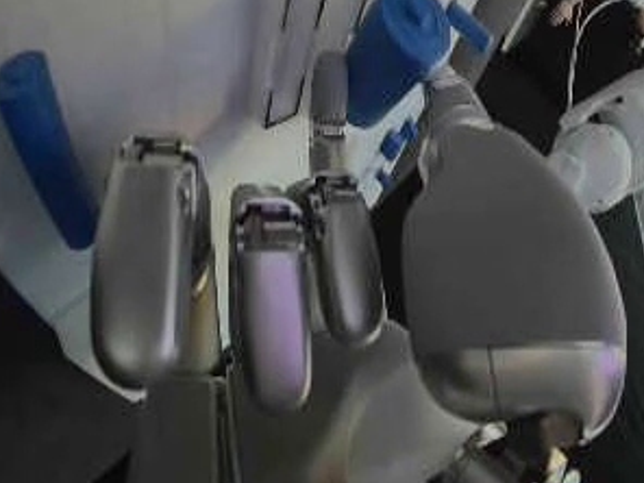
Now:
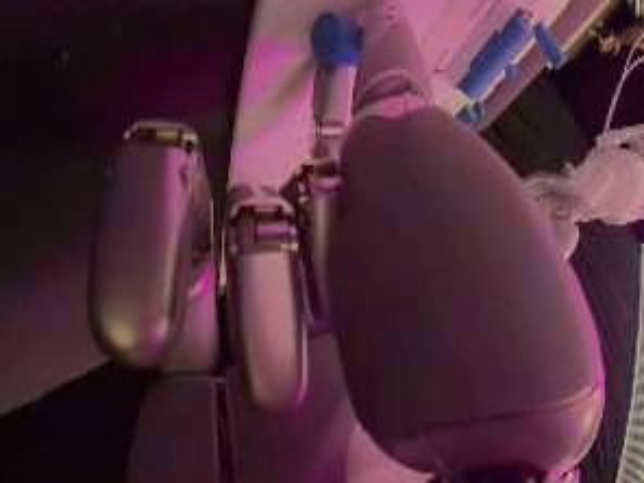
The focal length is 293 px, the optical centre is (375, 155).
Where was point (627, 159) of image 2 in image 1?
[600, 135]
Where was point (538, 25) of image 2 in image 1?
[449, 7]
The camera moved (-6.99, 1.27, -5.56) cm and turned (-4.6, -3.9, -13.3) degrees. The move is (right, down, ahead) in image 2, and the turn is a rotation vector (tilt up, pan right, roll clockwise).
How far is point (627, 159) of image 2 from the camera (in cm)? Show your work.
Same point in image 1: (600, 135)
Lens distortion: too large to triangulate
Estimated depth ≈ 32.1 cm
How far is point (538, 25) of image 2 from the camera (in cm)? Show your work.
Same point in image 1: (449, 7)
Lens distortion: too large to triangulate
Estimated depth ≈ 26.0 cm
